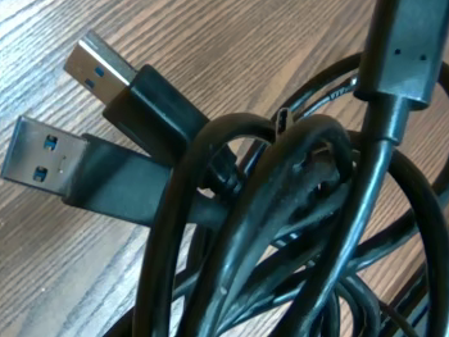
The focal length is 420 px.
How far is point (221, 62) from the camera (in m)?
0.24
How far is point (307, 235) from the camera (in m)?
0.08
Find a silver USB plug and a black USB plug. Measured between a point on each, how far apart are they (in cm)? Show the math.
Silver USB plug: pixel (101, 69), depth: about 7.7 cm
Black USB plug: pixel (109, 181), depth: about 8.0 cm
Gap across the image: about 2.0 cm
Depth gap = 8.0 - 7.7 = 0.3 cm
Distance = sqrt(gap across the image^2 + depth gap^2) = sqrt(2.0^2 + 0.3^2) = 2.0 cm
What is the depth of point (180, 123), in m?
0.08
